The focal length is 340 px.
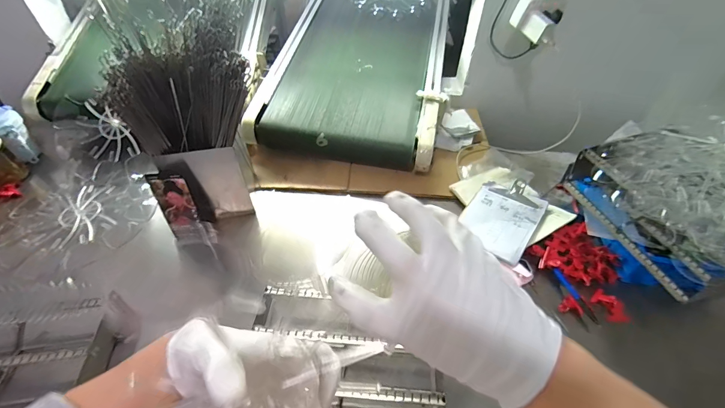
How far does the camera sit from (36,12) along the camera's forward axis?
1.034m

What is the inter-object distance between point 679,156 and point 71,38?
1.582 m

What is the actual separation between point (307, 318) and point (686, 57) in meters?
1.481

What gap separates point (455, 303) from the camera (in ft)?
0.660

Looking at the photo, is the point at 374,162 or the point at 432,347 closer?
the point at 432,347

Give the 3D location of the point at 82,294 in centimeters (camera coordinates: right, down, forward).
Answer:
(-48.9, 15.8, 59.1)

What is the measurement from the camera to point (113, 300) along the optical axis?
617 mm

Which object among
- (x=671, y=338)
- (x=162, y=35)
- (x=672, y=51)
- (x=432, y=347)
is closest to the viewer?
(x=432, y=347)

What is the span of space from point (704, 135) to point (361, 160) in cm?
66.4

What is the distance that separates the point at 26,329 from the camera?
58.9 centimetres

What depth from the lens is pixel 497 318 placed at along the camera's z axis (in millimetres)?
203

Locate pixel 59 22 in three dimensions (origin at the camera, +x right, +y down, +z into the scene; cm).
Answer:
(-97.6, -58.4, 108.9)

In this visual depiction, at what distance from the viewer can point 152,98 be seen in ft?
2.033

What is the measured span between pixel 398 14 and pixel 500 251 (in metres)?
0.920

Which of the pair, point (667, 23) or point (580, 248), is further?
point (667, 23)

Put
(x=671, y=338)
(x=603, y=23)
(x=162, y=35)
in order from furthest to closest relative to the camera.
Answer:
(x=603, y=23) > (x=671, y=338) > (x=162, y=35)

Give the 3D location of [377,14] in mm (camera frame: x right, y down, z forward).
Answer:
(51, -656, 1170)

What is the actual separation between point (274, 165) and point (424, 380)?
614 mm

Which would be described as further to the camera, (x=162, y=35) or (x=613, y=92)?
(x=613, y=92)

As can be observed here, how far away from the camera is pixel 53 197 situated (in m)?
0.862

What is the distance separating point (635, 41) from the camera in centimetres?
126.6

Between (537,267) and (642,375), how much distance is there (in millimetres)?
326

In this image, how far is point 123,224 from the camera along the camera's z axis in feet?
2.426
